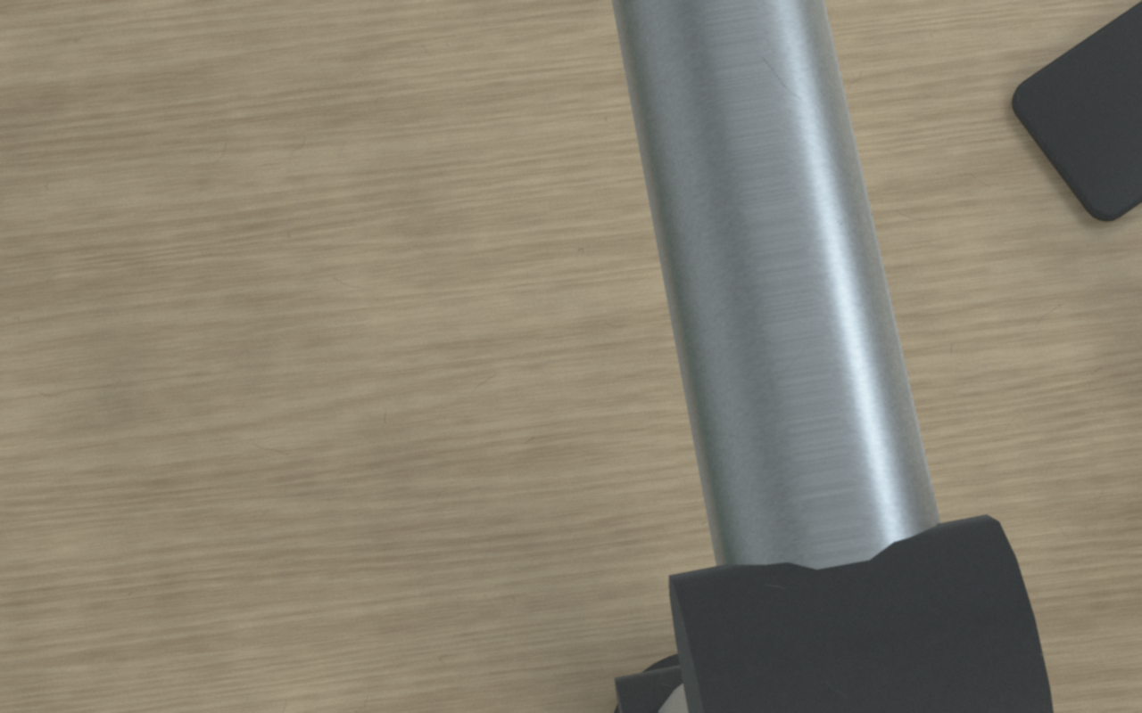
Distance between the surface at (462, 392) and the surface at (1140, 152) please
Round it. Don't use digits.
thirty centimetres

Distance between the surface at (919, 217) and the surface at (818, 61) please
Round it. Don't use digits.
sixty-four centimetres

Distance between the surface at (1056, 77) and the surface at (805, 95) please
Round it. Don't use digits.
sixty-seven centimetres

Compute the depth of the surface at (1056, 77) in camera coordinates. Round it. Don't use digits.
one hundred twenty-four centimetres

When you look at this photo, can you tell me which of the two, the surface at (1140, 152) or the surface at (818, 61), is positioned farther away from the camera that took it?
the surface at (1140, 152)

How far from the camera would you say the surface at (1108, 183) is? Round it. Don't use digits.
one hundred twenty-three centimetres

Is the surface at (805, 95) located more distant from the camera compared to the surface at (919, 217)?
no

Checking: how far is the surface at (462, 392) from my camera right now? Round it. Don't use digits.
one hundred twenty-two centimetres

